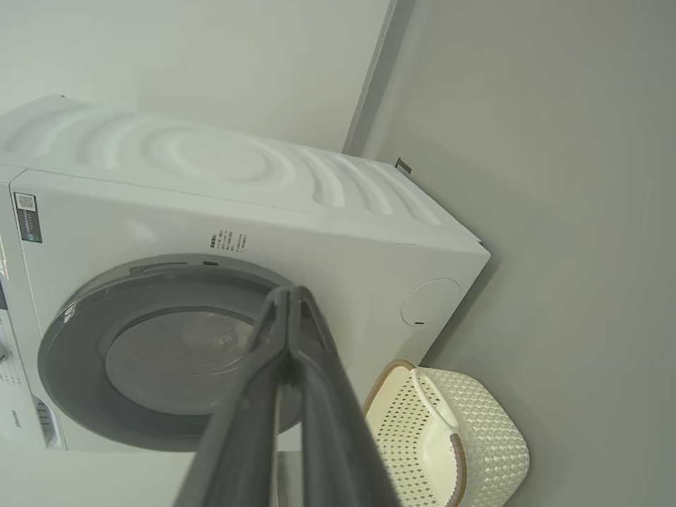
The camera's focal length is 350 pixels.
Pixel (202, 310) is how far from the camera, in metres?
It's about 0.409 metres away.
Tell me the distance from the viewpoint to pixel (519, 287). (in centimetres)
The camera is 49.7 centimetres from pixel (519, 287).
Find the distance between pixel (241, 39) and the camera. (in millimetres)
844 millimetres, roughly.
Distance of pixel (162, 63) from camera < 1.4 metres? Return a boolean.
True
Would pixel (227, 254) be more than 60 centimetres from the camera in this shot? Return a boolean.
False
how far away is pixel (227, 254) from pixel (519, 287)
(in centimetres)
Around 38.3 centimetres.
